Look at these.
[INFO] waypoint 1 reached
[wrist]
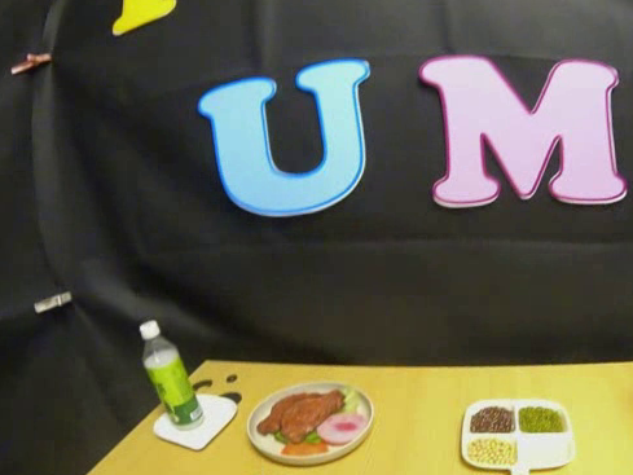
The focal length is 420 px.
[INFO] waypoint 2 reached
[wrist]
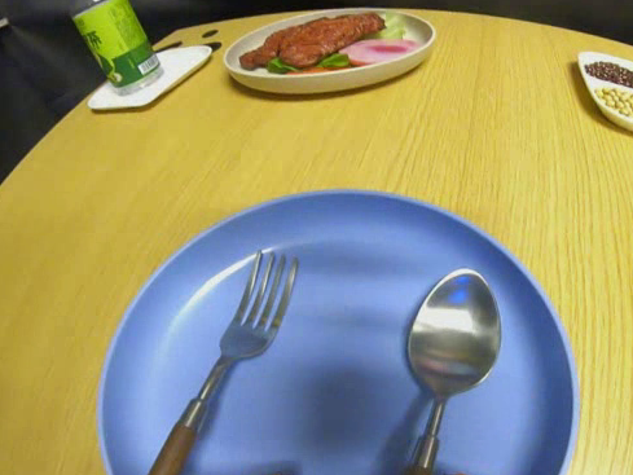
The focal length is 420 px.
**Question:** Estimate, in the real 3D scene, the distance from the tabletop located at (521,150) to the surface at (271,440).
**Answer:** 9.8 inches

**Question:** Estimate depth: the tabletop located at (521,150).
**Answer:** 10.1 inches

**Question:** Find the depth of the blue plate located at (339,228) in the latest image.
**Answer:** 8.6 inches

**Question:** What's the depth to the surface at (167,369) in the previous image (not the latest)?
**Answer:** 24.2 inches

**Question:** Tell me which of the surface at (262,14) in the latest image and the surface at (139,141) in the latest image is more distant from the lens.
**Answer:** The surface at (262,14) in the latest image

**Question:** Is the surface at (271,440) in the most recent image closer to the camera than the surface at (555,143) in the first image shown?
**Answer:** Yes

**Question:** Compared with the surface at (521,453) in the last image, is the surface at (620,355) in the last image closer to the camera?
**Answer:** No

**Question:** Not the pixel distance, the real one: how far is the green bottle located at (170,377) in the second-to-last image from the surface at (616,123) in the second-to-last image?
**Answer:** 34.6 inches

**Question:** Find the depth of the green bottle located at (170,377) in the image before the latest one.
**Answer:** 24.3 inches

